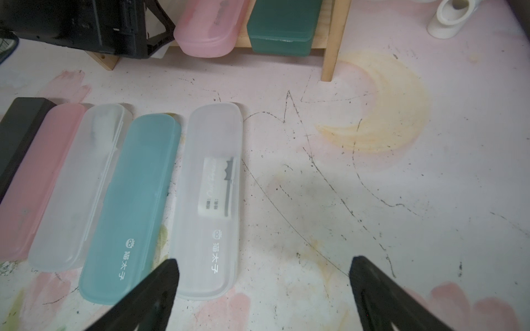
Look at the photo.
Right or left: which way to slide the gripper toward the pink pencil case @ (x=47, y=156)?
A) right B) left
B
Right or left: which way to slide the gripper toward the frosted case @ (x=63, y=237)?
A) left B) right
A
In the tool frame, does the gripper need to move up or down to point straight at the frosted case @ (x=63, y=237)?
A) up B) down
B
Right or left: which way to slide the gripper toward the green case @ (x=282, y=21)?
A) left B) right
B
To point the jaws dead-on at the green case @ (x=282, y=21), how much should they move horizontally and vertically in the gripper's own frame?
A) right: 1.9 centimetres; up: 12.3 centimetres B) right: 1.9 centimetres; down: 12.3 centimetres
A
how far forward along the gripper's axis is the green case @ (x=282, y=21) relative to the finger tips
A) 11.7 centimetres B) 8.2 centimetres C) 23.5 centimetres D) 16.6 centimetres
D
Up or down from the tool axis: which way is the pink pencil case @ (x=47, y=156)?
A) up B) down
B
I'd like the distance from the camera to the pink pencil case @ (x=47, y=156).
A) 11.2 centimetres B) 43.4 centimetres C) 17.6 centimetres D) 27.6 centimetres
D
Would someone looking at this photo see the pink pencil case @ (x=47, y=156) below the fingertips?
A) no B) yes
A
